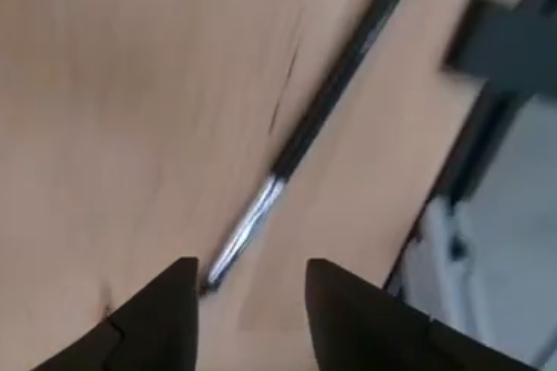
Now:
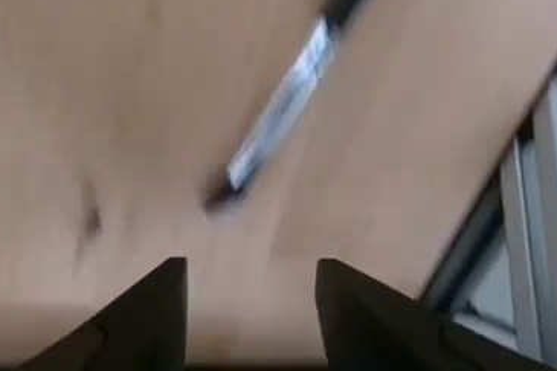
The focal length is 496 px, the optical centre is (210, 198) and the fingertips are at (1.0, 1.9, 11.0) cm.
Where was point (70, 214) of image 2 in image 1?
[90, 309]
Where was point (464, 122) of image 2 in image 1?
[373, 228]
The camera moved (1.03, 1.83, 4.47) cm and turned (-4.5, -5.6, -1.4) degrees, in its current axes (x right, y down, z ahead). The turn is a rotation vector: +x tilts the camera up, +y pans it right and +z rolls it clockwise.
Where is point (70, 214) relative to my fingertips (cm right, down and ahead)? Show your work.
Same point in image 1: (90, 309)
Lens distortion: small
Corrected for the turn = (90, 309) rotated by (4.5, 5.6, 1.4) degrees = (139, 265)
Shift in x = 139 - 70 = 69 px
Pixels from centre = 139 - 210 = -71 px
Depth = (focal length × move right - pixels from centre × move ahead) / shift = (496 × 1.03 - (-71) × 4.47) / 69 = (510.88 - (-317.37)) / 69 = 828.25 / 69 = 12.0 cm
Right of the camera = (x - centre x) × depth / focal length = (70 - 210) × 12.0 / 496 = -3.4 cm
Down from the camera = (y - centre y) × depth / focal length = (214 - 198) × 12.0 / 496 = 0.4 cm
Offset = (right, down, depth) - fingertips = (-3.4, 0.4, 12.0) - (1.0, 1.9, 11.0) = (-4.4, -1.5, 1.0) cm
Would the fingertips close on that exact spot? maybe
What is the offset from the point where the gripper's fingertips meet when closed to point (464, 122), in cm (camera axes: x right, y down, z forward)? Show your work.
Same point in image 1: (373, 228)
Lens distortion: small
Corrected for the turn = (373, 228) rotated by (4.5, 5.6, 1.4) degrees = (428, 194)
Shift in y = 194 - 122 = 72 px
Pixels from centre = 194 - 198 = -4 px
Depth = (focal length × move down - pixels from centre × move ahead) / shift = (496 × 1.83 - (-4) × 4.47) / 72 = (907.68 - (-17.88)) / 72 = 925.56 / 72 = 12.9 cm
Right of the camera = (x - centre x) × depth / focal length = (464 - 210) × 12.9 / 496 = 6.6 cm
Down from the camera = (y - centre y) × depth / focal length = (122 - 198) × 12.9 / 496 = -2.0 cm
Offset = (right, down, depth) - fingertips = (6.6, -2.0, 12.9) - (1.0, 1.9, 11.0) = (5.6, -3.9, 1.9) cm
Would the fingertips close on that exact spot? no
